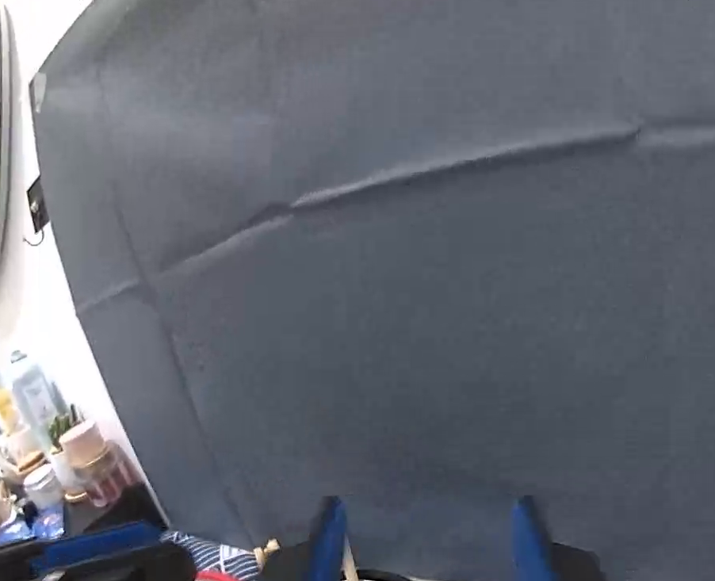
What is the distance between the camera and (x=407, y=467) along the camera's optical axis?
330mm

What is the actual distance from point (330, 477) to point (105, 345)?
318 millimetres

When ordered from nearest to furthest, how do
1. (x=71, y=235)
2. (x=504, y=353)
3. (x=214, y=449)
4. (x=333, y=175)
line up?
1. (x=504, y=353)
2. (x=333, y=175)
3. (x=214, y=449)
4. (x=71, y=235)

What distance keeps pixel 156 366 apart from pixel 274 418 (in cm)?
15.9

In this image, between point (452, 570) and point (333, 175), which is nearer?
point (333, 175)

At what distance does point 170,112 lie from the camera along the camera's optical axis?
1.185 feet

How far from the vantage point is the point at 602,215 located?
223mm

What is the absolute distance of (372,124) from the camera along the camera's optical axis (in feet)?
0.906

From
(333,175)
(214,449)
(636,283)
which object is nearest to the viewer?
(636,283)

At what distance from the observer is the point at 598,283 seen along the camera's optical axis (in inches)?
9.15

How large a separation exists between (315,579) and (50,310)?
0.648 meters

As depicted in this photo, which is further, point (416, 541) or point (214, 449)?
point (214, 449)

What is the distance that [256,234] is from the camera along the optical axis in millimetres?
340

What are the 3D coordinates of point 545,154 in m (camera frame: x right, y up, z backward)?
(0.092, 0.073, -0.230)

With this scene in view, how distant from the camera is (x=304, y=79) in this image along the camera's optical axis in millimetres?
292

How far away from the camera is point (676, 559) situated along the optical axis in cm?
23.9

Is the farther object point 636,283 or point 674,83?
point 636,283

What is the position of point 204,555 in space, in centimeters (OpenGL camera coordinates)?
(-18.6, -29.2, -48.2)

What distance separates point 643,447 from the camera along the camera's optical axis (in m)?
0.238

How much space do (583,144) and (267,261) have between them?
218mm

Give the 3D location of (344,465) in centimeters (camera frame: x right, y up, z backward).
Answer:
(-1.2, -13.5, -36.2)

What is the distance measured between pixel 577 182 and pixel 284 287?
0.203m

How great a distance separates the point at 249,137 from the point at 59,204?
0.322 metres
